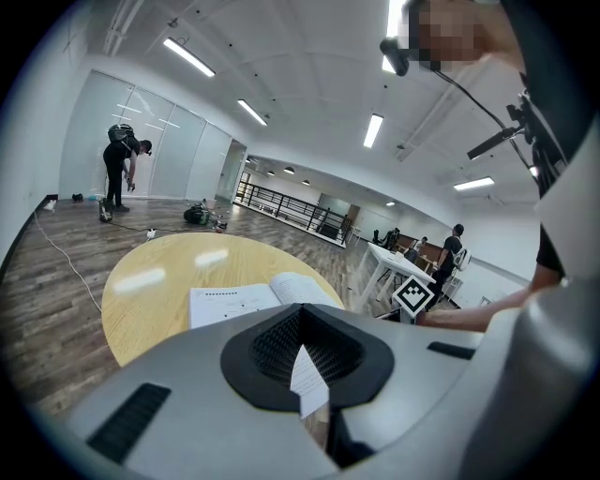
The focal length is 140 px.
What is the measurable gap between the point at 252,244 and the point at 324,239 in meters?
4.301

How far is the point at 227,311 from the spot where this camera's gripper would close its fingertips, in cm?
19.2

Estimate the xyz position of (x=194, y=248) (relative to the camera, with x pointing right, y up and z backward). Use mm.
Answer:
(-322, -35, -373)

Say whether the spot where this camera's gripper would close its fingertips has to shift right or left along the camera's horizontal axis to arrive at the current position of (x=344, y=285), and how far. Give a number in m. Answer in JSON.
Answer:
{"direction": "right", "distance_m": 0.678}

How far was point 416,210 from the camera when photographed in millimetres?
4006

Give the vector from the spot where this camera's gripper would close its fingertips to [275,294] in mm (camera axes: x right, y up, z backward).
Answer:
(-67, -80, -203)

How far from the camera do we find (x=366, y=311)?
1668mm

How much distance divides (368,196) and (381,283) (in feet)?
11.788

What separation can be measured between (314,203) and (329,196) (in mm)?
665

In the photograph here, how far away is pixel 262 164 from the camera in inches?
219.88

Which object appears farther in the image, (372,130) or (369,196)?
(369,196)

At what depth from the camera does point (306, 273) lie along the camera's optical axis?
0.509 m

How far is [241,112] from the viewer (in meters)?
3.551

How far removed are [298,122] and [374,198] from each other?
3930 millimetres

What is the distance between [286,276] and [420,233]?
669.3 cm

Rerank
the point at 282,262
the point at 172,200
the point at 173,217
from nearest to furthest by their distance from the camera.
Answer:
the point at 282,262
the point at 173,217
the point at 172,200

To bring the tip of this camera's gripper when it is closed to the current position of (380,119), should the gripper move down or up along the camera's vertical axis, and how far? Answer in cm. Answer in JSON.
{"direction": "up", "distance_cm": 207.5}

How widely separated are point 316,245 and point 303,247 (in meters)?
0.739

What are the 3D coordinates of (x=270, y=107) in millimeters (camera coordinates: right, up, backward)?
(-955, 4131, -3528)

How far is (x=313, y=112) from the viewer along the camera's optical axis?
338.5cm

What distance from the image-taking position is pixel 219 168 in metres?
4.099

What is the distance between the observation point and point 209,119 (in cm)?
289.1

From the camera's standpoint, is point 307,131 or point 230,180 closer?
point 307,131

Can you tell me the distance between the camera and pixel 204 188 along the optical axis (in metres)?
3.908

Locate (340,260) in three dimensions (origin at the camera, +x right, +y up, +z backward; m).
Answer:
(0.952, -0.541, -3.281)

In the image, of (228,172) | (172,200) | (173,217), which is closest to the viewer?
(173,217)

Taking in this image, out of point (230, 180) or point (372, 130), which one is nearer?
point (372, 130)
